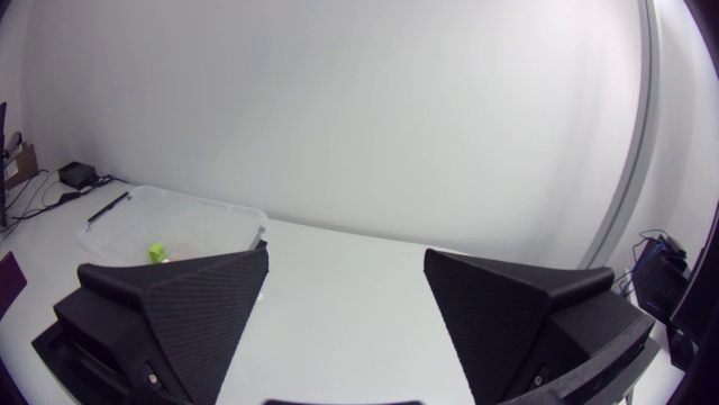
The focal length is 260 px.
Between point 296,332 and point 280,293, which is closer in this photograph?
point 296,332

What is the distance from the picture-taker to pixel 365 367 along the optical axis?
325 millimetres

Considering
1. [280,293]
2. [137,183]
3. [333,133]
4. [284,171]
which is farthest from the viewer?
[137,183]

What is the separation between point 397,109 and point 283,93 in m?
0.259

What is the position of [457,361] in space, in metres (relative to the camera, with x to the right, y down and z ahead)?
(0.185, 0.294, 0.335)

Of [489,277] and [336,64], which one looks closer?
[489,277]

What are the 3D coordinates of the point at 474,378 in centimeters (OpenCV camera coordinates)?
(4.4, 6.7, 6.4)

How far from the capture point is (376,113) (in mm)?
547

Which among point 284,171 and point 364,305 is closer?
point 364,305

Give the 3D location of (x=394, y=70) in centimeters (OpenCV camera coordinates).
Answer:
(9.8, -25.7, 50.4)

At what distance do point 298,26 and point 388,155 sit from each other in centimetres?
36.4

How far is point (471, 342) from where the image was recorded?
0.070 metres

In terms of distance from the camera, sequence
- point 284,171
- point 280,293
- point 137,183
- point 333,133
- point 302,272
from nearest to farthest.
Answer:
point 280,293, point 302,272, point 333,133, point 284,171, point 137,183

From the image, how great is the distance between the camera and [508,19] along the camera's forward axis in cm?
41.5

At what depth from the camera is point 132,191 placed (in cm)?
33.4

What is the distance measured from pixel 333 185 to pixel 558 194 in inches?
26.55

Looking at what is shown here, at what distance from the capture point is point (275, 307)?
1.341ft

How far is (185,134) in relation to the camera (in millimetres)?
598

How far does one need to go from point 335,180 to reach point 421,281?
313mm

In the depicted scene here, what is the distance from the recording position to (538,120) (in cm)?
50.8

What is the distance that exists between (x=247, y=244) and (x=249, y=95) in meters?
0.397

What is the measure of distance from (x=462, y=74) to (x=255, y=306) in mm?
632

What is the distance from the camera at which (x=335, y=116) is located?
0.557 meters
